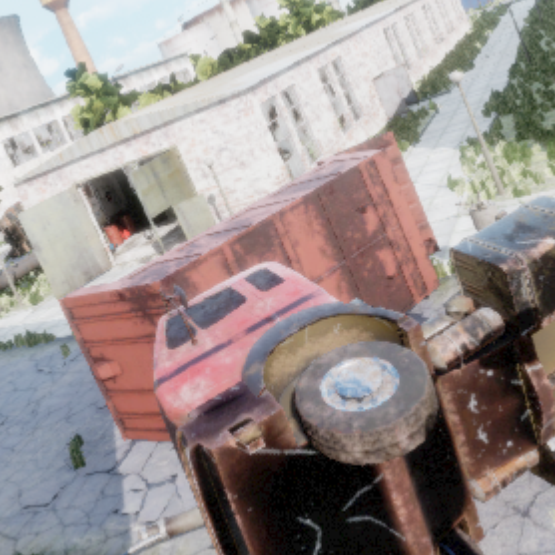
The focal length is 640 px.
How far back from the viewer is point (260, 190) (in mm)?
22658

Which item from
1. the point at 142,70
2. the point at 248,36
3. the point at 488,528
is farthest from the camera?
the point at 142,70

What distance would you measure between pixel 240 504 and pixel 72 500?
21.8 ft

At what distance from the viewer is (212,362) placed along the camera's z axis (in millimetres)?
7297

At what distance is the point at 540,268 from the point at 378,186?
242 inches

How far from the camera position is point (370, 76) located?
108ft

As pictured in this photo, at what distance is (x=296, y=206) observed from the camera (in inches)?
475

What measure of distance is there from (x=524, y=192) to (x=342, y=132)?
40.4ft

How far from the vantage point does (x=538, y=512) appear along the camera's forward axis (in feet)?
27.3

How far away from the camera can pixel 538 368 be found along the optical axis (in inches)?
297

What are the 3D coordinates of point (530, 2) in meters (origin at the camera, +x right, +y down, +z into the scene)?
(23.80, -26.23, 60.66)

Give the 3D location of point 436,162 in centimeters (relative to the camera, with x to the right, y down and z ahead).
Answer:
(541, -413, 2286)

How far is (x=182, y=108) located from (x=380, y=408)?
58.5 ft

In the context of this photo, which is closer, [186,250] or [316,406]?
[316,406]

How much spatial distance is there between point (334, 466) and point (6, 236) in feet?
125

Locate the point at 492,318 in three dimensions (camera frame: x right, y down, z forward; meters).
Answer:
(2.20, 0.34, 7.35)

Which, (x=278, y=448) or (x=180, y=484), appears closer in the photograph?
(x=278, y=448)

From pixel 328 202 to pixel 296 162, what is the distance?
558 inches

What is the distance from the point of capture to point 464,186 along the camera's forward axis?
18.6m

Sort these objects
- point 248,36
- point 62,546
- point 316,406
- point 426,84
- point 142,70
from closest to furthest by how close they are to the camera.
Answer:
point 316,406 → point 62,546 → point 426,84 → point 248,36 → point 142,70

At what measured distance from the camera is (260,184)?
73.9 feet

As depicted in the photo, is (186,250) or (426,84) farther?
(426,84)

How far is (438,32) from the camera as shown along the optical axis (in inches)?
1978
